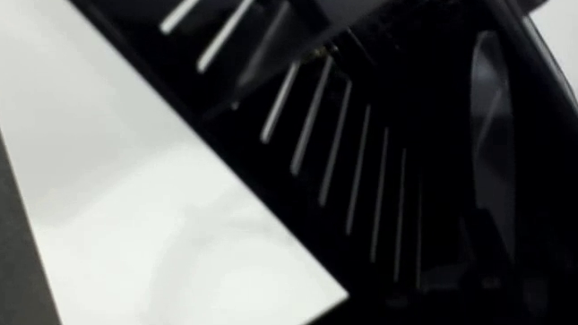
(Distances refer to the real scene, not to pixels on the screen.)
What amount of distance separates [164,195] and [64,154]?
4.0 cm

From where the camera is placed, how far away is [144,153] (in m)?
0.265

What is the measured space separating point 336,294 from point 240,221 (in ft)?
0.178

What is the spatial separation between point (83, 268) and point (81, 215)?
0.028 metres

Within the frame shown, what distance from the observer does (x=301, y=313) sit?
29.7 cm

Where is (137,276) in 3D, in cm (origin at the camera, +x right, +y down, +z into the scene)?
(-6.5, 5.0, 29.7)

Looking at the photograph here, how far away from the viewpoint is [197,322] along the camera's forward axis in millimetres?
308

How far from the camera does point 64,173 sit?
0.275 metres

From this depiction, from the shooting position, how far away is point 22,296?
2.227 feet

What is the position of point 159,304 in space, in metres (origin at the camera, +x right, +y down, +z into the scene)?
(-0.057, 0.064, 0.304)

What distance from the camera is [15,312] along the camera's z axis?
0.690m

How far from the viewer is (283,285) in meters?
0.290

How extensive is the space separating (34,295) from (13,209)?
0.325 feet

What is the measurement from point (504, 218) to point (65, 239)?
0.199 metres

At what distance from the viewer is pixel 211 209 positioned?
10.81 inches

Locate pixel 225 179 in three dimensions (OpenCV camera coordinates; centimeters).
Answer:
(-2.4, 0.7, 26.6)

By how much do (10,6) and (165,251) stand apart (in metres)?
0.110

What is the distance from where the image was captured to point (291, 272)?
0.286 metres
